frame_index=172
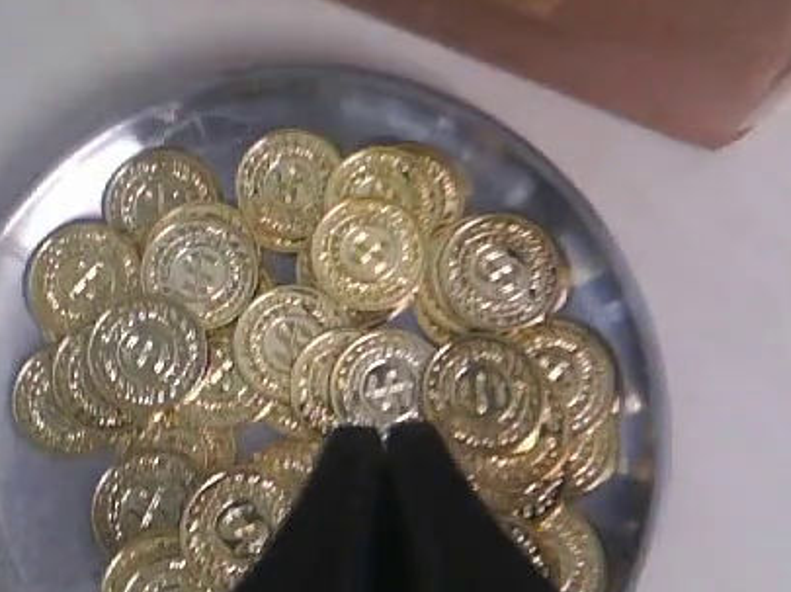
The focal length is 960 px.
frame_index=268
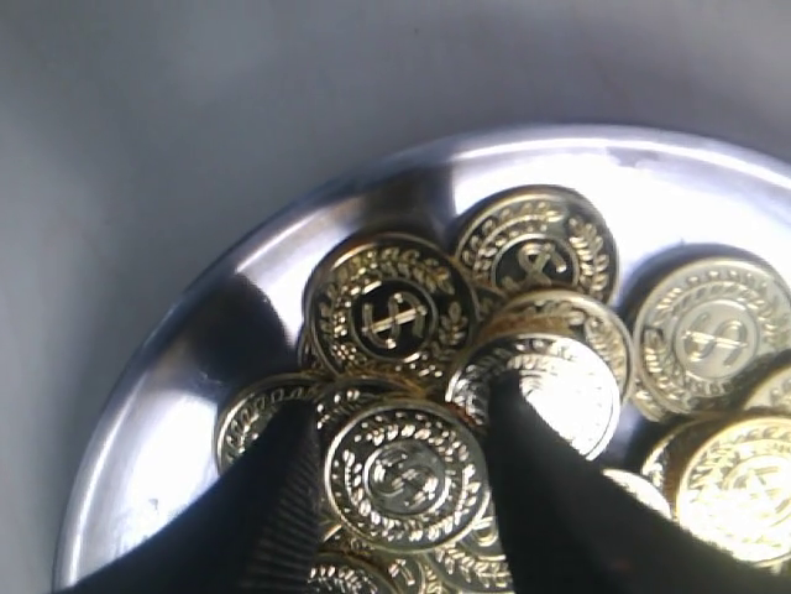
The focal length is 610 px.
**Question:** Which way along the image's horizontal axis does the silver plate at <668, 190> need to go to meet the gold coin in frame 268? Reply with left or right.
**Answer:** left

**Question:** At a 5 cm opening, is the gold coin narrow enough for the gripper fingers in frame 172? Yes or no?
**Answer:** yes

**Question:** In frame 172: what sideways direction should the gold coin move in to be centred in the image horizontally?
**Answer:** right

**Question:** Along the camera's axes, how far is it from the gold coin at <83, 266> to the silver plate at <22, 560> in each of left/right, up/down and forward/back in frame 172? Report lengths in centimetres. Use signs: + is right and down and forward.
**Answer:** [-1.1, +8.0, -1.7]

